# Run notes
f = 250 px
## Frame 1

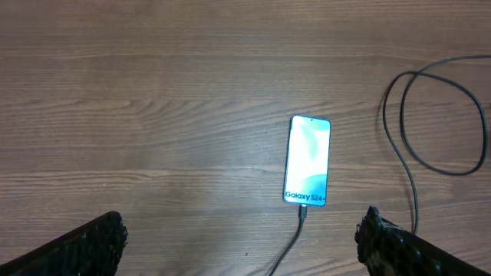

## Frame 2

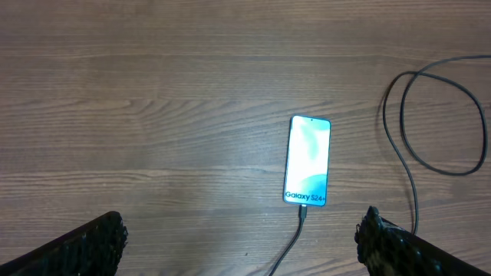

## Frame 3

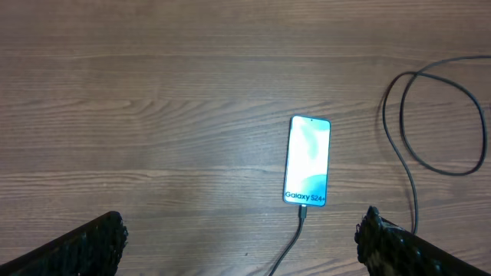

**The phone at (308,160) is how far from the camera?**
Approx. 446mm

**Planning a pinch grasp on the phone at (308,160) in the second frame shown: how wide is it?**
Approx. 74mm

